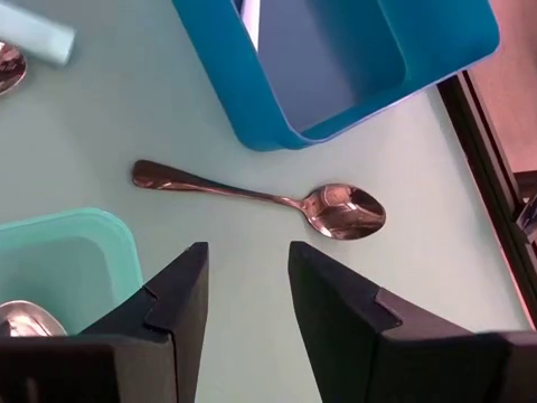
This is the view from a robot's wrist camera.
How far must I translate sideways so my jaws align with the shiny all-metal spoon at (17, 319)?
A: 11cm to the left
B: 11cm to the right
A

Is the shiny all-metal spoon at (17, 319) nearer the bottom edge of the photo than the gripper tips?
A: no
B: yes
B

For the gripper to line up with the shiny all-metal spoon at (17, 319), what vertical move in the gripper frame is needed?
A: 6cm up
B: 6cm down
B

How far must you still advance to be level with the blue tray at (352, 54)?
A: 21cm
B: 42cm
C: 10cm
A

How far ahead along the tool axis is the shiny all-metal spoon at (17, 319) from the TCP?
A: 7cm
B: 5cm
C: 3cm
B

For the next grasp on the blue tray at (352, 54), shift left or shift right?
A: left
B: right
B

